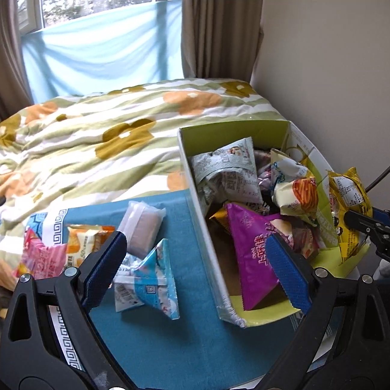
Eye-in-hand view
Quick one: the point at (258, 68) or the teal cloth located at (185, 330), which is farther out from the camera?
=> The point at (258, 68)
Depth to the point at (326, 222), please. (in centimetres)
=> Approx. 28.6 cm
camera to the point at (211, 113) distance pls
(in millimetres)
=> Approx. 850 mm
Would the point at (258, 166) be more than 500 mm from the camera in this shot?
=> Nope
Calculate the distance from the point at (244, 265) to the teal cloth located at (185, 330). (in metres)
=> Approx. 0.159 m
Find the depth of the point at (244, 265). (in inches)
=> Approx. 8.3 in
